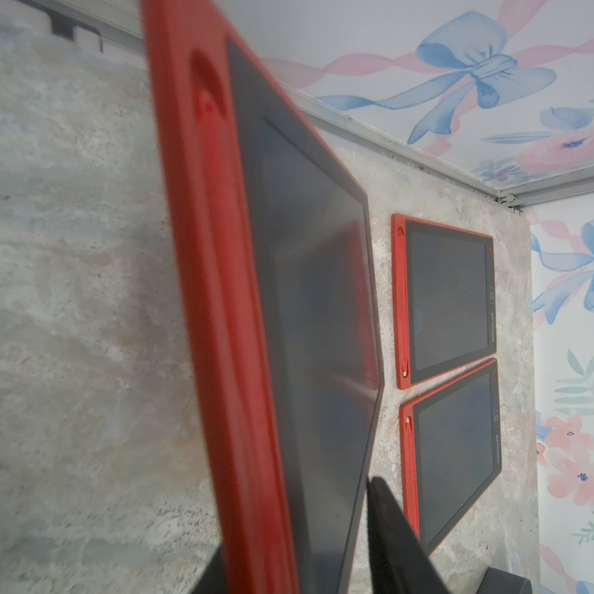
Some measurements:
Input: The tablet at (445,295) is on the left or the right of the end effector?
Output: Right, as far as I can tell.
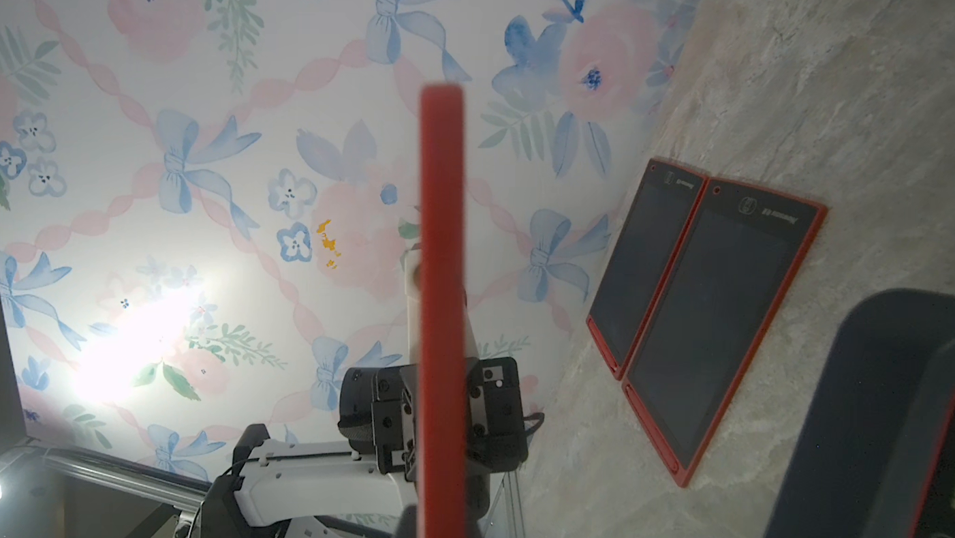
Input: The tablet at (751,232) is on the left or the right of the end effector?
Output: Right, as far as I can tell.
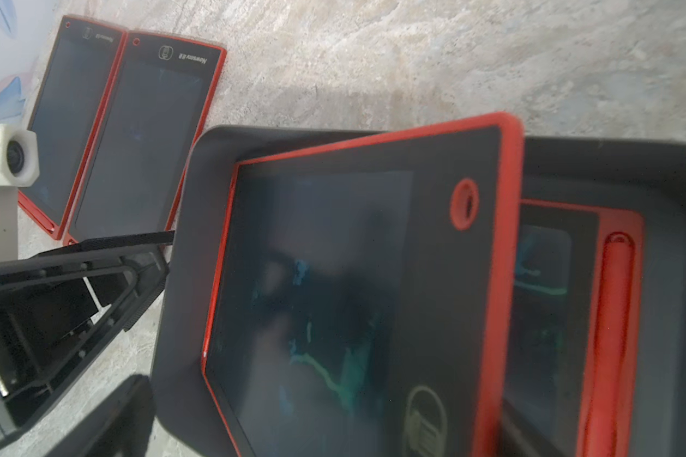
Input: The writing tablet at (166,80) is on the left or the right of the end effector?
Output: Left, as far as I can tell.
